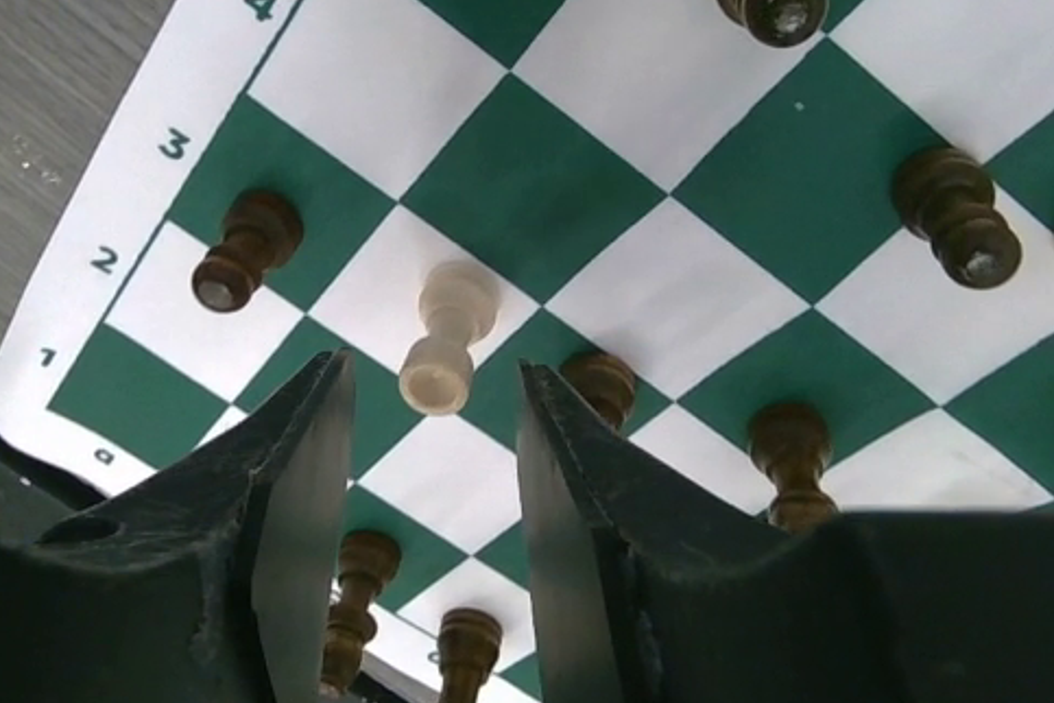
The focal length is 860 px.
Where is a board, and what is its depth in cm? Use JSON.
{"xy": [546, 112], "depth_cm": 15.4}
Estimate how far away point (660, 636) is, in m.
0.054
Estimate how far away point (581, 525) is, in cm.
7.8
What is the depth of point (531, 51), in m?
0.149
